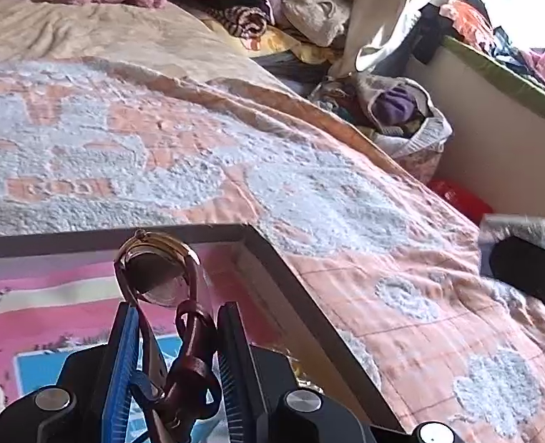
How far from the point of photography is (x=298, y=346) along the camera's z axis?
1.040 feet

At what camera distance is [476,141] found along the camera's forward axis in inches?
67.30

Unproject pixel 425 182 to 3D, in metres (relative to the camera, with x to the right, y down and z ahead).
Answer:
(0.598, -0.143, 1.637)

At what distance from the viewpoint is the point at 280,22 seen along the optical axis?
166.4 centimetres

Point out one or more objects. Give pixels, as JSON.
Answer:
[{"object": "gold round case", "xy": [159, 321]}]

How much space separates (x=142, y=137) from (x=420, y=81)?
1.708 metres

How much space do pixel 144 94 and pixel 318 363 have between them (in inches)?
20.48

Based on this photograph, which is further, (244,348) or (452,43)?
(452,43)

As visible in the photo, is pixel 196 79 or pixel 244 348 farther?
pixel 196 79

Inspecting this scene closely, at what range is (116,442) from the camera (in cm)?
7.2

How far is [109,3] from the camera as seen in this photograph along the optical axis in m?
1.215

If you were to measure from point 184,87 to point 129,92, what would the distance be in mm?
91

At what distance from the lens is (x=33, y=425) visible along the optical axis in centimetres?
6.4

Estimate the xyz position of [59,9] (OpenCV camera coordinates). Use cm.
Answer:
(-57.2, -60.4, 103.1)

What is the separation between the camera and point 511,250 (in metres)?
0.145

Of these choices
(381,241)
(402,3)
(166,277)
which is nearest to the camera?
(166,277)

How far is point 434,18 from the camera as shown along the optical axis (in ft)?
5.843

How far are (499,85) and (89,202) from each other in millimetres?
1750
